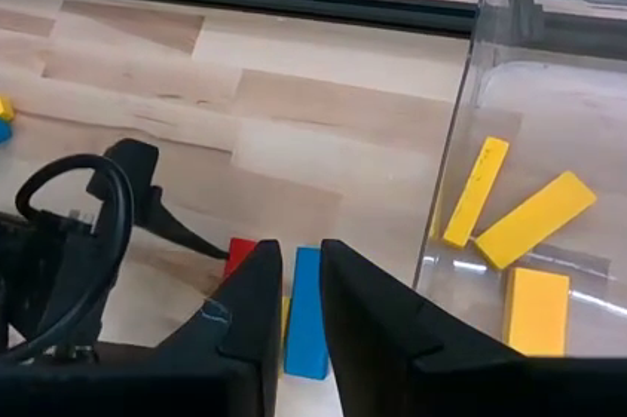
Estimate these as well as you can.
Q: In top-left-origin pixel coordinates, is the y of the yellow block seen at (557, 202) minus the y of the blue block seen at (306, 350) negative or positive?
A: negative
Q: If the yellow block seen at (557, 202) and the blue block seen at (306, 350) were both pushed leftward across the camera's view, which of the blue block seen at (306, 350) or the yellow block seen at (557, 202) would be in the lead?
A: the blue block
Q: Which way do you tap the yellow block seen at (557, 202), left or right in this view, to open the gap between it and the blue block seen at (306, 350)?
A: right
